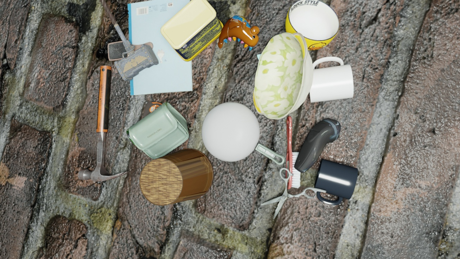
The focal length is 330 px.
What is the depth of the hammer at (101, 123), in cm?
89.5
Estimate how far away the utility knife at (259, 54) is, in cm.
79.1
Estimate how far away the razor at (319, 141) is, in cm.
74.4
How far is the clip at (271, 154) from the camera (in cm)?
78.8
